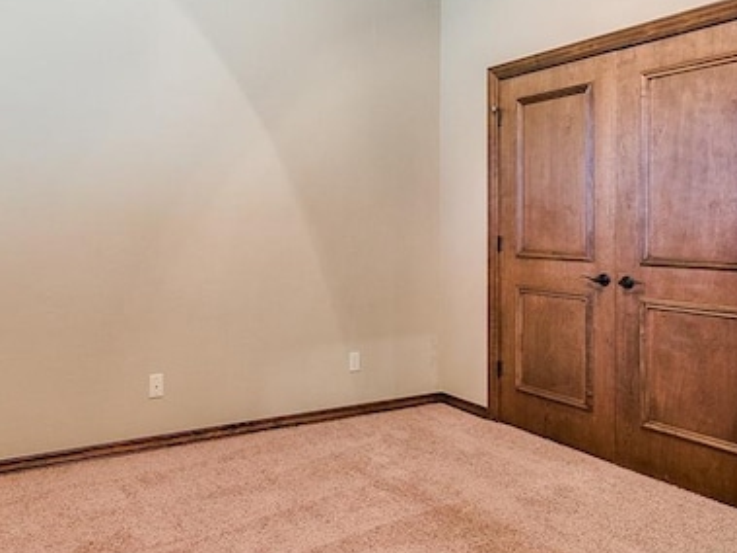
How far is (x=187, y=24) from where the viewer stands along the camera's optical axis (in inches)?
128

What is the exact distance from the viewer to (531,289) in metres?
3.78

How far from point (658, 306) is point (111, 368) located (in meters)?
2.62

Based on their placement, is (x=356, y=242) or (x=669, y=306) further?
(x=356, y=242)

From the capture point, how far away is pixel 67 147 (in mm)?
2933

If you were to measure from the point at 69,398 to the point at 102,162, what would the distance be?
117cm

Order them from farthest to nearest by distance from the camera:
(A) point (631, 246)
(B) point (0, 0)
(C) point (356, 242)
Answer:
(C) point (356, 242) → (A) point (631, 246) → (B) point (0, 0)

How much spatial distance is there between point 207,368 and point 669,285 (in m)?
2.29

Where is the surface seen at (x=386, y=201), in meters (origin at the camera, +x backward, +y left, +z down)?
(-4.10, -0.10, -0.48)

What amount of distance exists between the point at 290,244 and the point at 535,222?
1.37 metres

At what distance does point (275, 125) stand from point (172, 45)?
714mm

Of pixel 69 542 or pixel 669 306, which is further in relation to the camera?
pixel 669 306

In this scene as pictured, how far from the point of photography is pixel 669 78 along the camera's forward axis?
3070 millimetres

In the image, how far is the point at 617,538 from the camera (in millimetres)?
2568

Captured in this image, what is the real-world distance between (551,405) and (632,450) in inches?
18.9

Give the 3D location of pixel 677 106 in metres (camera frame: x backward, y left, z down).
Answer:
(-3.05, -1.35, -0.77)

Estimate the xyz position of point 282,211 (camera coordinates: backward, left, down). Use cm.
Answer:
(-367, 50, -38)

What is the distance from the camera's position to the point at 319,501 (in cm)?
274

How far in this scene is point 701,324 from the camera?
3051 millimetres

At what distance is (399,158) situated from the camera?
13.6 feet

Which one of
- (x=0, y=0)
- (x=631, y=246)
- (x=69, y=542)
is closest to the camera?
(x=69, y=542)

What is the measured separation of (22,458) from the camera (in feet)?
9.56

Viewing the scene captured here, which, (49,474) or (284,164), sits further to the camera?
(284,164)
